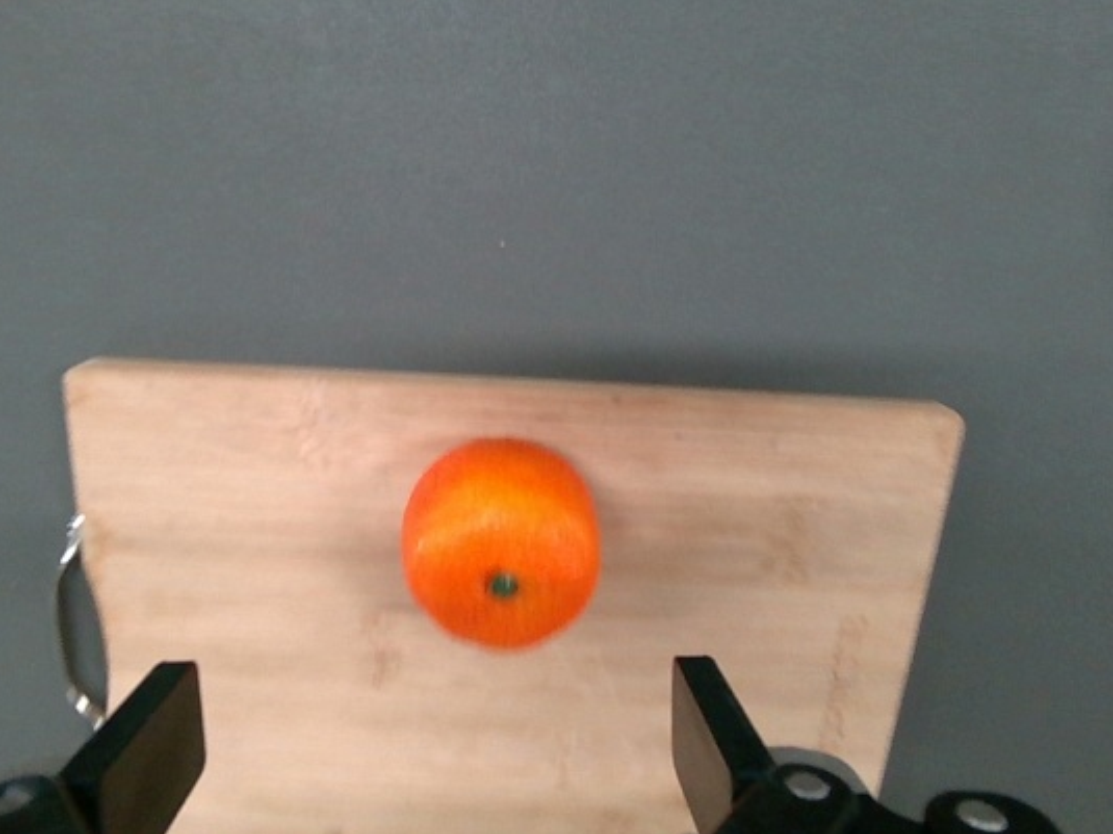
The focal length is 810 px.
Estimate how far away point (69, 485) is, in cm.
32.0
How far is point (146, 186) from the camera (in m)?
0.286
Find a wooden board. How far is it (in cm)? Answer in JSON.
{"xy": [394, 756], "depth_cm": 33.9}
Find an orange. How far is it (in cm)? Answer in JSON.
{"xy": [500, 527], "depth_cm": 25.1}
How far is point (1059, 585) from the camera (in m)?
0.326
